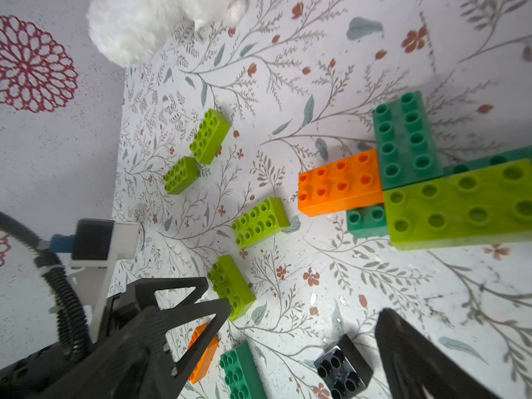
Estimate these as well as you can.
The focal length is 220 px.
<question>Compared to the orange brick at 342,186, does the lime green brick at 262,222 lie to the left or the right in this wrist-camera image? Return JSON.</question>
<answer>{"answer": "left"}</answer>
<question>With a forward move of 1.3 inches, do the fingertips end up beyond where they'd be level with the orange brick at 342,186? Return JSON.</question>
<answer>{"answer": false}</answer>
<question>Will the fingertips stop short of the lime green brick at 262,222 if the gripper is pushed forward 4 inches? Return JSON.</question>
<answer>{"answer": true}</answer>
